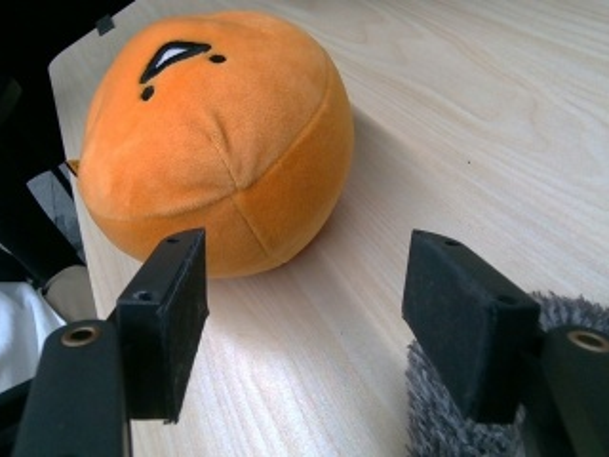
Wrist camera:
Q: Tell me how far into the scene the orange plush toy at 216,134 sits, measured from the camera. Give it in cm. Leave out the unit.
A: 13.0
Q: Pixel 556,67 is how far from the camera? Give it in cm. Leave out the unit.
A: 22.0
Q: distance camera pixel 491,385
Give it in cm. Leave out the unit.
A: 7.5
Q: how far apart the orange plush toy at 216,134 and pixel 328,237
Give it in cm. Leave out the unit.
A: 9.2
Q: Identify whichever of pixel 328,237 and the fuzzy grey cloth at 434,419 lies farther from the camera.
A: pixel 328,237
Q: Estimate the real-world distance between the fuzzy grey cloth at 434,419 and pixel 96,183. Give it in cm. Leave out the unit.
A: 14.1
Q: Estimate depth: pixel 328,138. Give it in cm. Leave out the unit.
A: 15.1
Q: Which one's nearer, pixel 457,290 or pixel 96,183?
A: pixel 457,290
